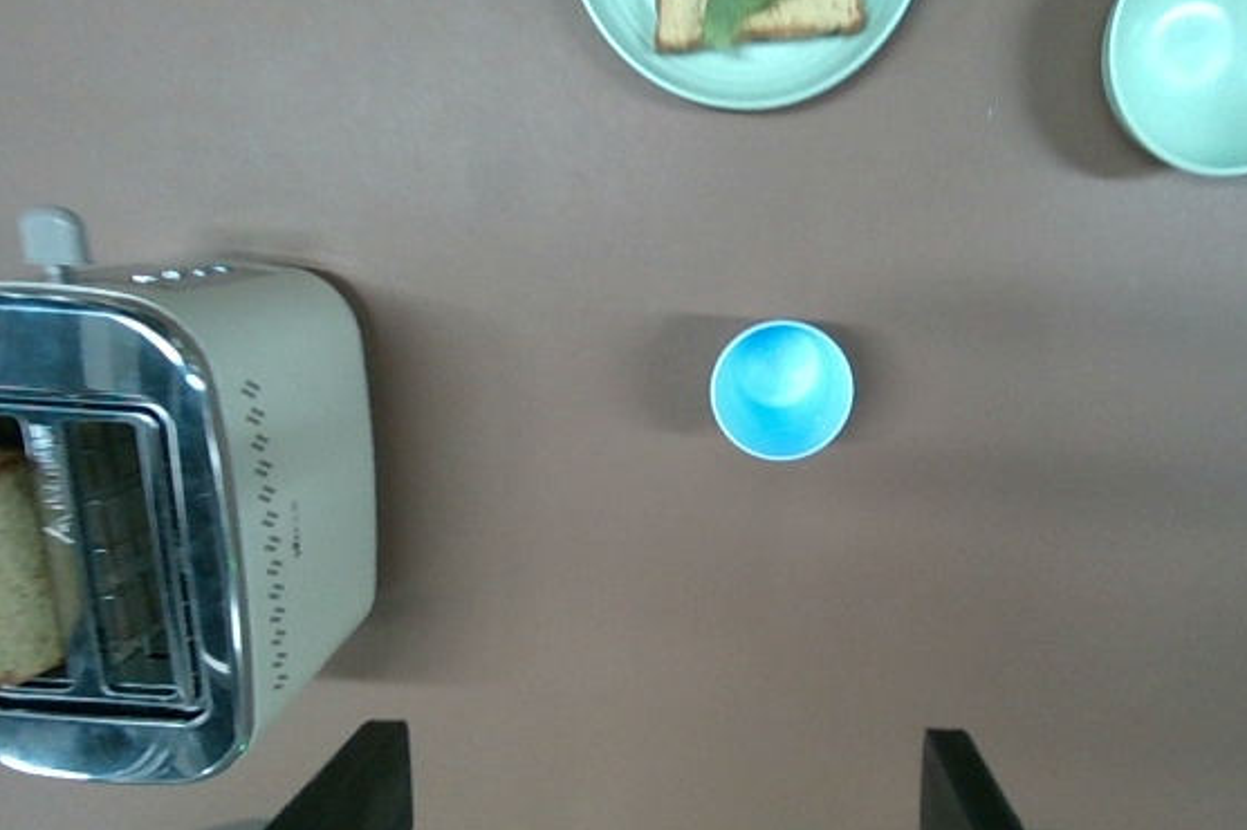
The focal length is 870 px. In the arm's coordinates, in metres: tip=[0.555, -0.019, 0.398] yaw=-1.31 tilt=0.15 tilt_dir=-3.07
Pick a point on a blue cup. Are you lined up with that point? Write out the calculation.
Blue cup: at (783, 382)
Where the gripper would land: (720, 419)
Error right in the picture ≈ 0.038 m
Error up in the picture ≈ 0.008 m
Picture right, in the arm's axes = (cos(yaw), sin(yaw)) = (cos(-1.31), sin(-1.31)) = (0.258, -0.966)
Picture up, in the arm's axes = (-sin(yaw), cos(yaw)) = (0.966, 0.258)
Move = error right · picture right + error up · picture up = 0.038 · (0.258, -0.966) + 0.008 · (0.966, 0.258) = (0.018, -0.035) m
Target = tip + move = (0.555, -0.019) + (0.018, -0.035) = (0.573, -0.054) m
Distance to move = √(0.018² + (-0.035)²) = 0.039 m
Lined up (within 0.02 m)? 0.039 ≥ 0.02, so no
